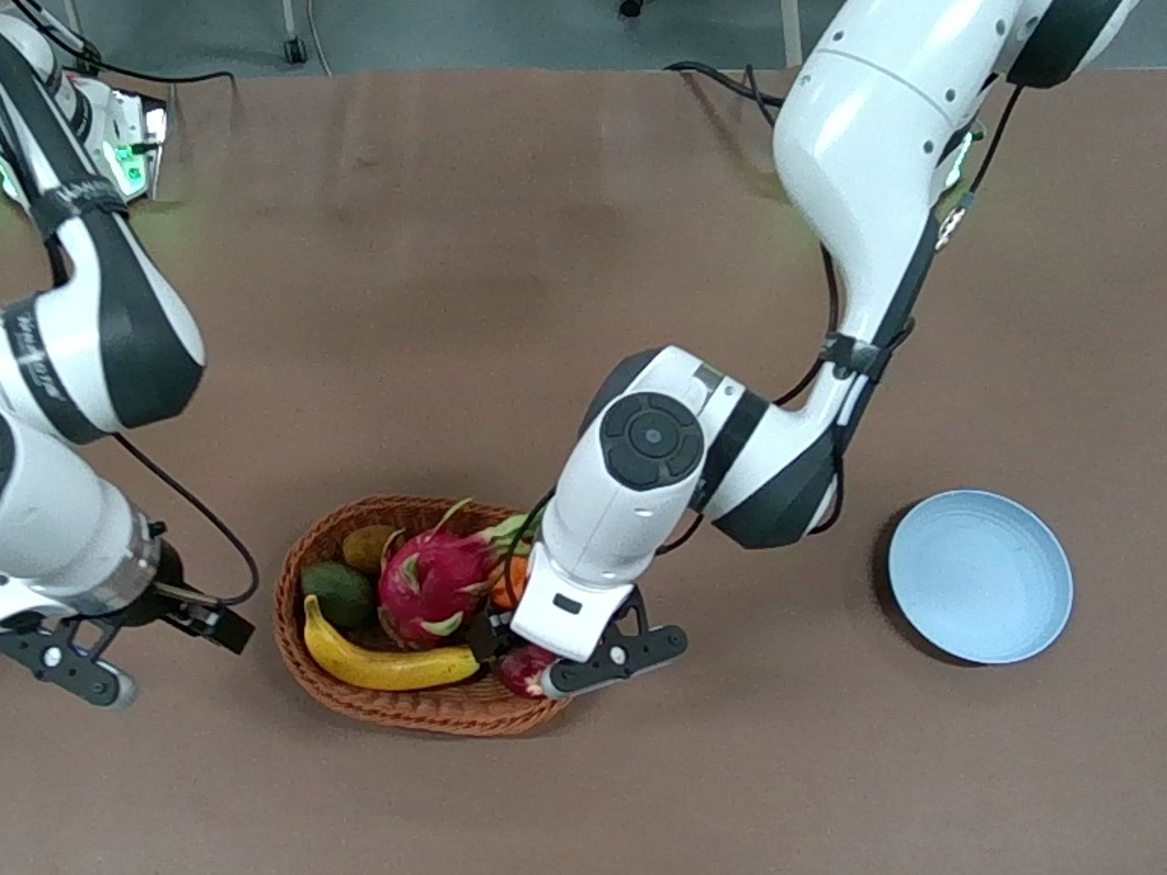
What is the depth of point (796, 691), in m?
1.072
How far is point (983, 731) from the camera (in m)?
1.052
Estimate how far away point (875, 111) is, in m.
0.630
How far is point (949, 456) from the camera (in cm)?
116.5
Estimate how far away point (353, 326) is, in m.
1.243
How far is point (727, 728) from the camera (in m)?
1.058
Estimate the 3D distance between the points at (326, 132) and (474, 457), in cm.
52.4
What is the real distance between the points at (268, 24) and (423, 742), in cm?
209.5
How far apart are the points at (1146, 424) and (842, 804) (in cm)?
60.1
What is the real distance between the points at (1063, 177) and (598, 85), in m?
0.621
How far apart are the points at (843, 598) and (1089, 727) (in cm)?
27.8
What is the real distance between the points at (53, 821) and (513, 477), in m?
0.618
